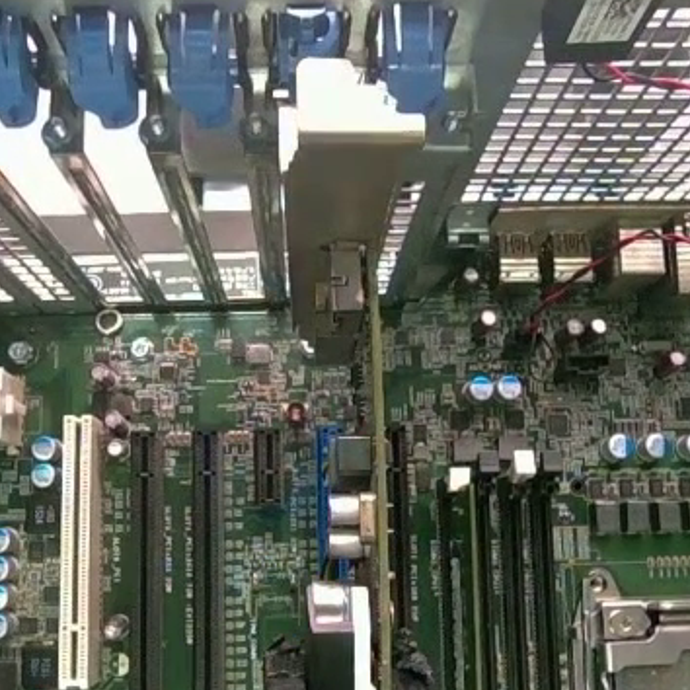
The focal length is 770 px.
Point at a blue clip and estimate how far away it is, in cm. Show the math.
Position in the image: (201, 51)
Edges: (169, 70), (239, 63)
Apparent size = sqrt((239 - 169)**2 + (70 - 63)**2) = 70 px
Actual size ~ 1.6 cm
Depth = focal length * actual size / apparent size = 770 * 1.6 / 70 = 17.6 cm
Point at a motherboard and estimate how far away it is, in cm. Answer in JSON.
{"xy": [620, 394], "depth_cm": 29.9}
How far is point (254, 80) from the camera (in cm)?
17.8
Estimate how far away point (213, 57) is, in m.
0.165
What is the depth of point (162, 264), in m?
0.257
